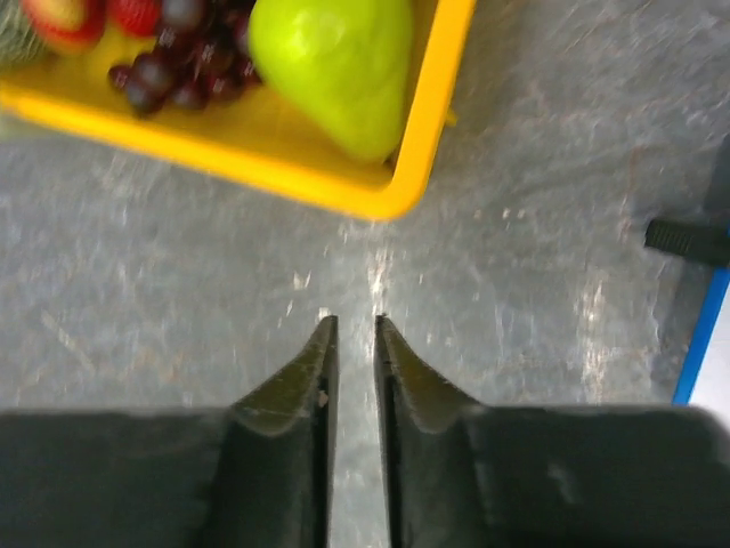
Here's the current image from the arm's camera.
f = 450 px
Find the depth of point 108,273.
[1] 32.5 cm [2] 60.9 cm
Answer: [1]
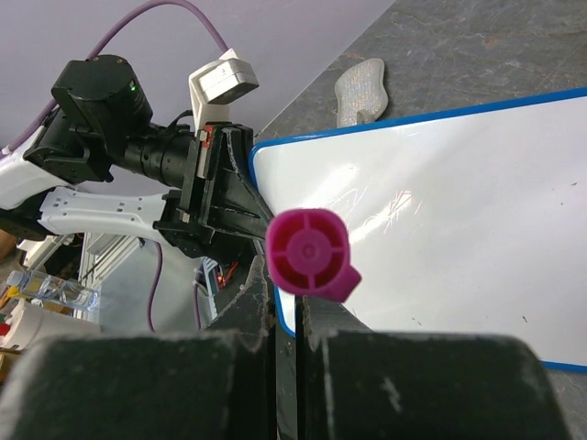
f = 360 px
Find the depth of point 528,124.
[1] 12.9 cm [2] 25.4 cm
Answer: [2]
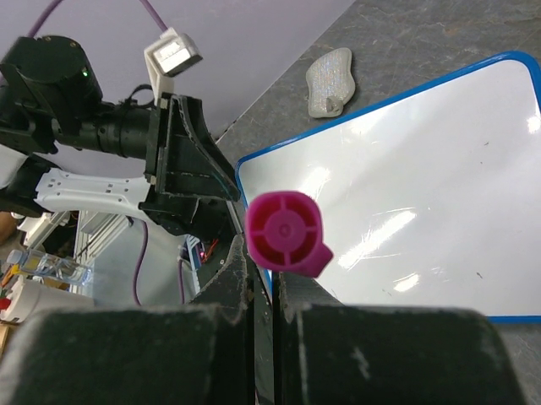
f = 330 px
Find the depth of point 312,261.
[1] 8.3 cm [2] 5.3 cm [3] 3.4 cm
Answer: [1]
